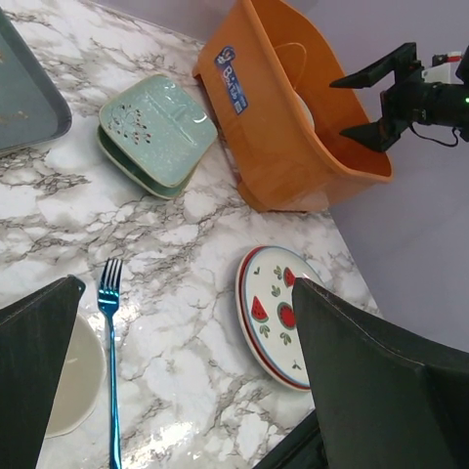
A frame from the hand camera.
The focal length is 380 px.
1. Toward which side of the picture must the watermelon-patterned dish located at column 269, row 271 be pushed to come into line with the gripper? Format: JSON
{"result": "left"}
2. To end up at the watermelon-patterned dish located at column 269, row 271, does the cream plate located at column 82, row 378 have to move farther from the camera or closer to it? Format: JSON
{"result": "farther"}
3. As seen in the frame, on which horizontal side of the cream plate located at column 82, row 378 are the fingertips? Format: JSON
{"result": "right"}
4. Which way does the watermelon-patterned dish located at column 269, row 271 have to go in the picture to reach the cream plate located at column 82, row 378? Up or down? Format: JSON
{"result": "down"}
